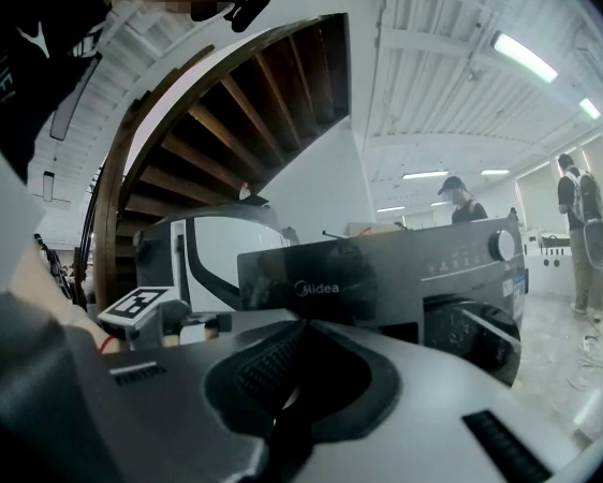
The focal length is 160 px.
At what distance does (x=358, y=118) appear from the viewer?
1583 millimetres

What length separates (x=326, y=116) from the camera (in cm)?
157.8

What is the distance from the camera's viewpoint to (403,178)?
3049 millimetres

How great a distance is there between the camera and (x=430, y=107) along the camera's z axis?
1448 millimetres

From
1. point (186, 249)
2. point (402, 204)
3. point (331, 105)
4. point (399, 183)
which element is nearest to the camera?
point (186, 249)

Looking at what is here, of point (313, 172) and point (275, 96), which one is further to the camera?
point (313, 172)

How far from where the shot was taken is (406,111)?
160.0cm

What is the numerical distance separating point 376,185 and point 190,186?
12.558 feet

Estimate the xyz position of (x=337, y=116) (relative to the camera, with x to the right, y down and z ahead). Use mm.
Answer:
(422, -1535, 1656)

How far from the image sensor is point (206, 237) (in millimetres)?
516

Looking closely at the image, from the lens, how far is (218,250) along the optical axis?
51.7 cm

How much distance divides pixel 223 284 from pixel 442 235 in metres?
0.601

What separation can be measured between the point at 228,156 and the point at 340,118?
1.404 m

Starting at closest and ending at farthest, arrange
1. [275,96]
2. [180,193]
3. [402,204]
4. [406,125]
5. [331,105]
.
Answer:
[275,96]
[180,193]
[331,105]
[406,125]
[402,204]

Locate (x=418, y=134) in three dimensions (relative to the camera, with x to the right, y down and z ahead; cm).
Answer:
(195.8, -181.5, 203.4)

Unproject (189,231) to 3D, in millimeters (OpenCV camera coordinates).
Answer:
(-398, -35, 514)

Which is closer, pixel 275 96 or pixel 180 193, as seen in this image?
pixel 275 96

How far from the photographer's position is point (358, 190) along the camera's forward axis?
1.719 m

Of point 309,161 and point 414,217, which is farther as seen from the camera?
point 414,217

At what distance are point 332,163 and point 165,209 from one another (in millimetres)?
1786

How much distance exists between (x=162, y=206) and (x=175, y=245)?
1.067 m

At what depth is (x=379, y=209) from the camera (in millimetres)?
4694

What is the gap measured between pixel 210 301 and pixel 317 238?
4.546ft
